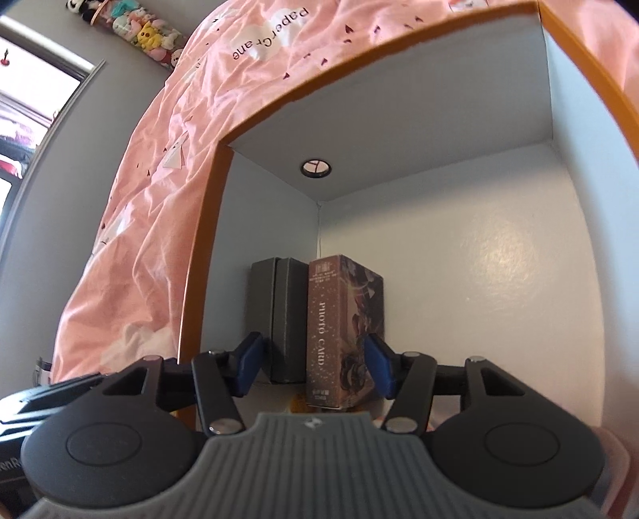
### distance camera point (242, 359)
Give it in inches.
Roughly 4.4 in.

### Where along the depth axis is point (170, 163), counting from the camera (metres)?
Estimated at 0.451 m.

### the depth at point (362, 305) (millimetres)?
183 mm from the camera.

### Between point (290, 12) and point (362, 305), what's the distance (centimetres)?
That's roughly 52.2 cm.

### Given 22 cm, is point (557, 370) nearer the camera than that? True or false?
True

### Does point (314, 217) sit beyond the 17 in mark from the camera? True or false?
False

